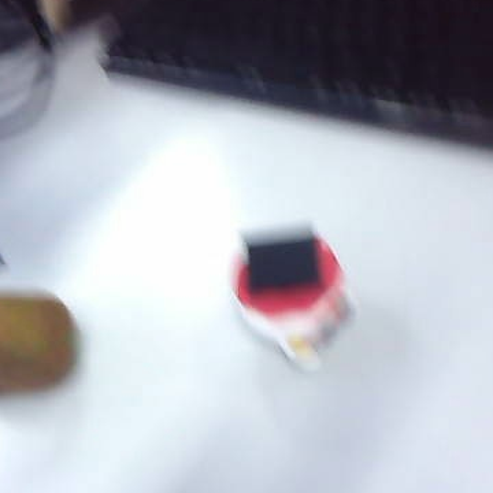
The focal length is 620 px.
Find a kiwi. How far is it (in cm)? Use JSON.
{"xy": [8, 344], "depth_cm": 30.7}
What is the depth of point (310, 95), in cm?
40.9
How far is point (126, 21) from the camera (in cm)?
48.2
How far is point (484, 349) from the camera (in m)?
0.304
